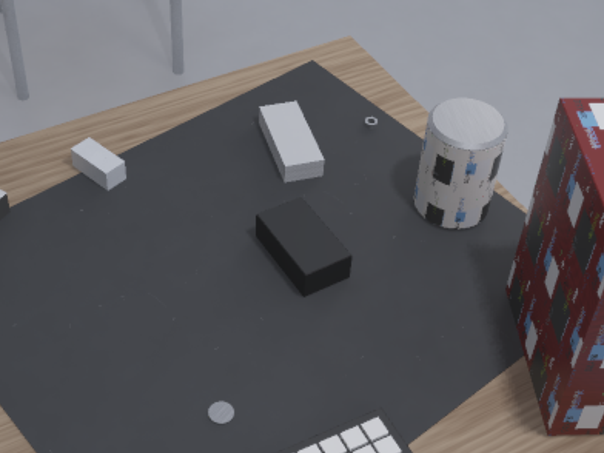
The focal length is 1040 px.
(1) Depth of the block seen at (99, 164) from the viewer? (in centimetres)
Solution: Roughly 102.0 cm.
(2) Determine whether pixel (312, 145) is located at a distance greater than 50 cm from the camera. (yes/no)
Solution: yes
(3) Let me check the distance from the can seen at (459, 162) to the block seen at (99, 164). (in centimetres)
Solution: Roughly 35.1 cm in a straight line.
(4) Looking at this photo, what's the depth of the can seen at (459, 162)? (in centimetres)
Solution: It's roughly 94.9 cm from the lens.
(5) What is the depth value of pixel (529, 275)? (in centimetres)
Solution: 89.1 cm from the camera.
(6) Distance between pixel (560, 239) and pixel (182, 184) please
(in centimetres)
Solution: approx 39.7 cm
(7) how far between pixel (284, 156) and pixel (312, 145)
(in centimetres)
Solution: About 3.3 cm, straight-line.
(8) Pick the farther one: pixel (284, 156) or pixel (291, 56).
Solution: Pixel (291, 56) is the more distant one.
